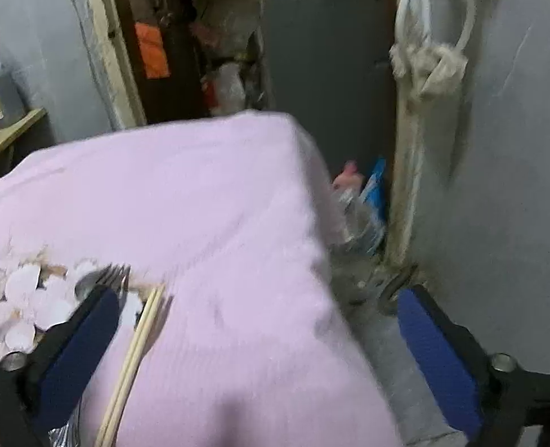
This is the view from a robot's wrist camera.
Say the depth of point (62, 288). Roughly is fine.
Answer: 10 in
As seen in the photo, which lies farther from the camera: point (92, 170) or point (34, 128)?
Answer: point (34, 128)
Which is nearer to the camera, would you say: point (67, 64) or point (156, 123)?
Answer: point (67, 64)
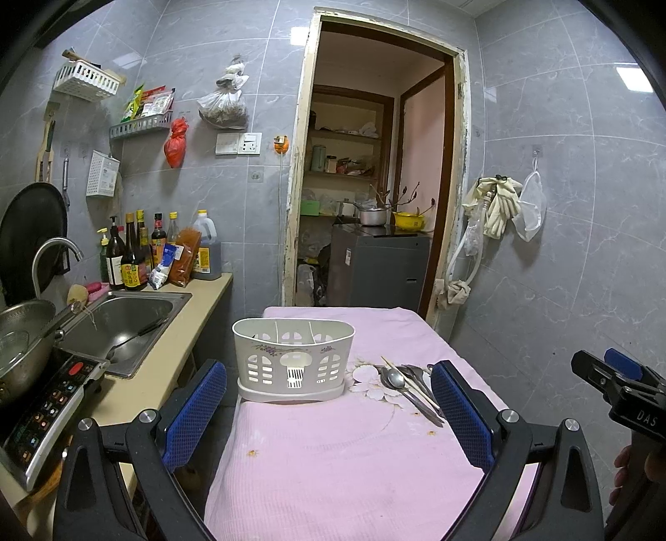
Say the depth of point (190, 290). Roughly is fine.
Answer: 30 in
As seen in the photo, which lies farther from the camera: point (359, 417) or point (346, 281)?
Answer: point (346, 281)
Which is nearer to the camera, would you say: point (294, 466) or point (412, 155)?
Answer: point (294, 466)
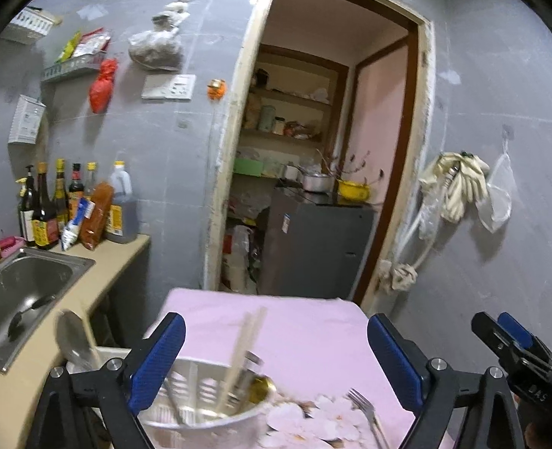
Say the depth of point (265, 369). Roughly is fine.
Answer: 13 in
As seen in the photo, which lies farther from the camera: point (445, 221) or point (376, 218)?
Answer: point (376, 218)
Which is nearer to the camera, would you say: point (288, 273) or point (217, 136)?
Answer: point (217, 136)
